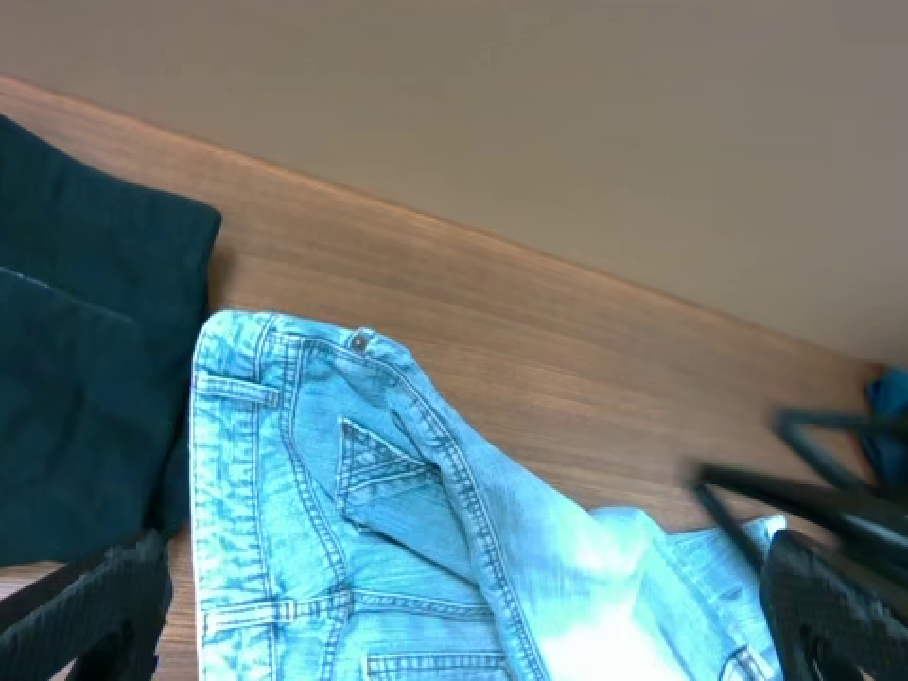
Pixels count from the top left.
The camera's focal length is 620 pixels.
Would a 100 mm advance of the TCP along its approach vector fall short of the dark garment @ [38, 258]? Yes
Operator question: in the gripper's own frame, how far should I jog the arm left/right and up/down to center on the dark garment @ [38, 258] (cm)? Left: 26.3 cm, down: 4.5 cm
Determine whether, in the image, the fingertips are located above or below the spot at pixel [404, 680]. Above
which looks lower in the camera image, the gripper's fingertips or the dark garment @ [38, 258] The gripper's fingertips
